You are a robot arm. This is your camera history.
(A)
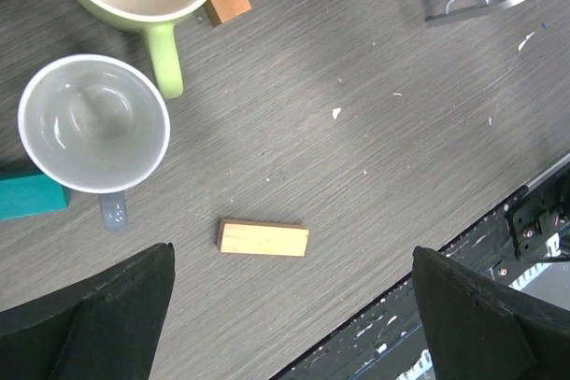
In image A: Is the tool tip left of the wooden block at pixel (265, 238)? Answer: no
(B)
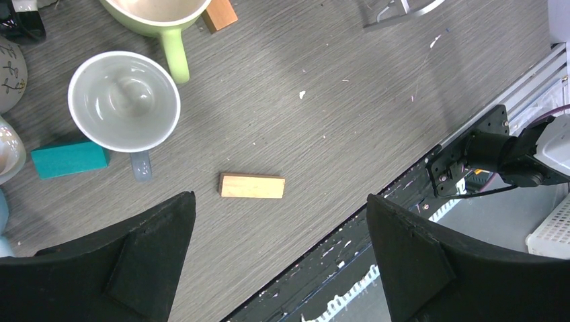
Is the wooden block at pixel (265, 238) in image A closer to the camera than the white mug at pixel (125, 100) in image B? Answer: no
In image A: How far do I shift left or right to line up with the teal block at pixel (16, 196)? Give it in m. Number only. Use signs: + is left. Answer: +0.171
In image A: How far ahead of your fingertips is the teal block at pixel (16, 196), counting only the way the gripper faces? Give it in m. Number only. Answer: 0.079
